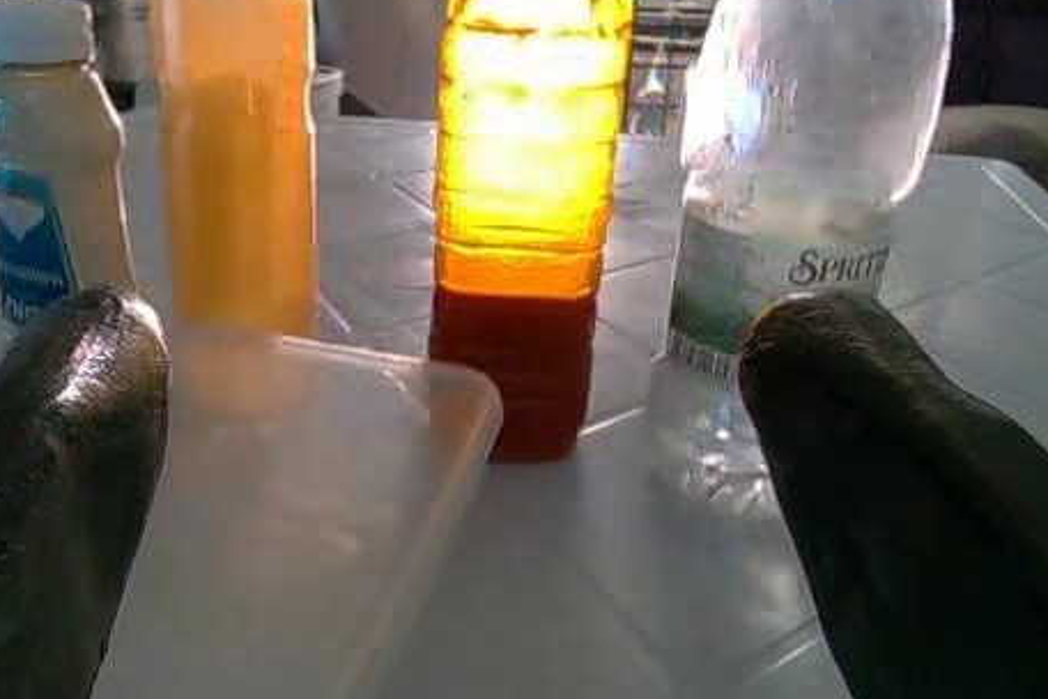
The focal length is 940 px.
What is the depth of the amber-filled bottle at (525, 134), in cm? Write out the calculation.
True size ≈ 5.8 cm
Edges: (438, 126), (617, 143)
Size in pixels = √((617 − 438)² + (143 − 126)²) = 180 px
Depth = focal length × true size ÷ size in pixels = 940 × 5.8 ÷ 180 = 30.3 cm
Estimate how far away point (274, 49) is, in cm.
32.0
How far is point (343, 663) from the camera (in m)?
0.226
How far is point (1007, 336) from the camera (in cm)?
41.1
